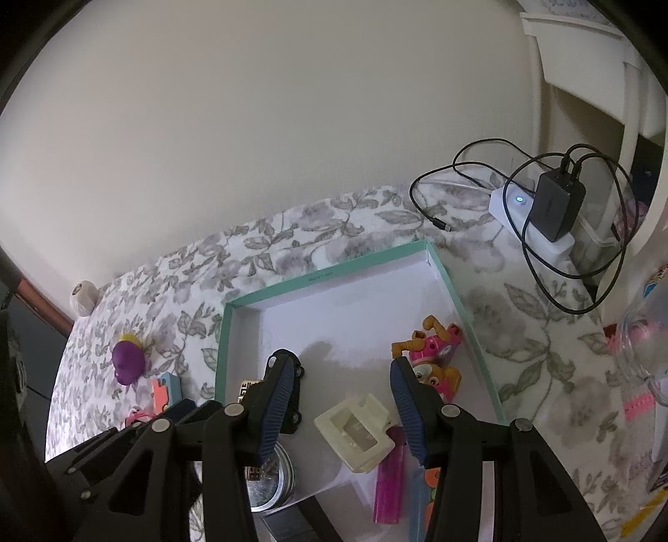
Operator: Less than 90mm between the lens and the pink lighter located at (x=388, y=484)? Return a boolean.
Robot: false
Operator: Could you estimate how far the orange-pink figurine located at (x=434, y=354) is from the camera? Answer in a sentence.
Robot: The depth is 177mm.
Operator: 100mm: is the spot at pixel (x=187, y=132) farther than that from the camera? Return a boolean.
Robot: true
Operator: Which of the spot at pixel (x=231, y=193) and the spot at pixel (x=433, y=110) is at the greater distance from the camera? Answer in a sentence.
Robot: It's the spot at pixel (x=231, y=193).
